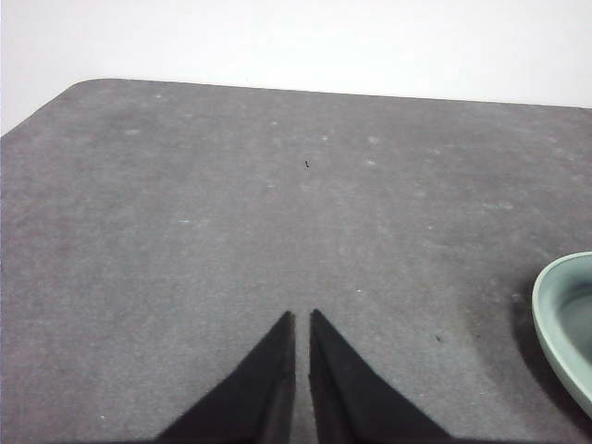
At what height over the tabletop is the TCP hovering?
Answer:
The drop is 115 millimeters.
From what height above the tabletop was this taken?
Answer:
It's 208 millimeters up.
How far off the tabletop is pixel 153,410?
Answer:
Its height is 0 millimeters.
